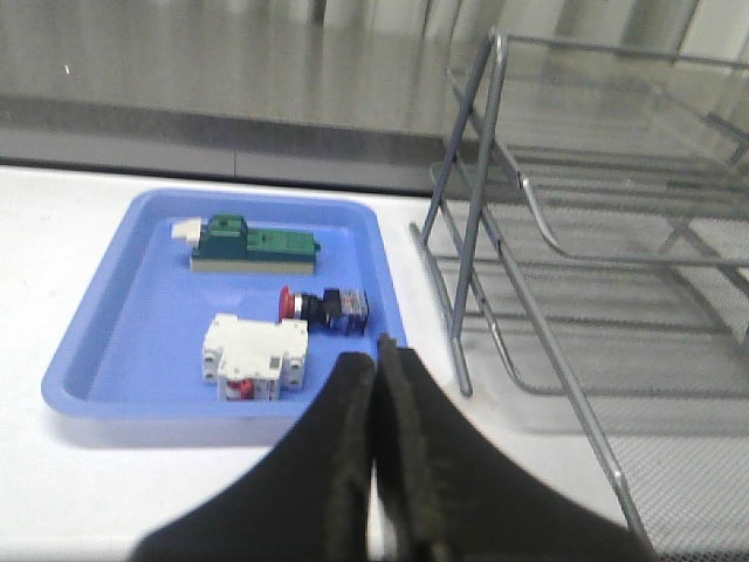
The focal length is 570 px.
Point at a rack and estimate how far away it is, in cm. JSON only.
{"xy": [664, 379], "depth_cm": 50.1}
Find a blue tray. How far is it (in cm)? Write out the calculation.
Position in the image: (125, 362)
Endpoints: (80, 304), (397, 304)
Size in the image = 397 - 80 = 317 px
Real size ≈ 26.1 cm
Depth = focal length × real size / size in the image = 570 × 26.1 / 317 = 46.9 cm
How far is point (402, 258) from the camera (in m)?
0.642
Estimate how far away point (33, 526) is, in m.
0.338
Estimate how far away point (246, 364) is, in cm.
41.9
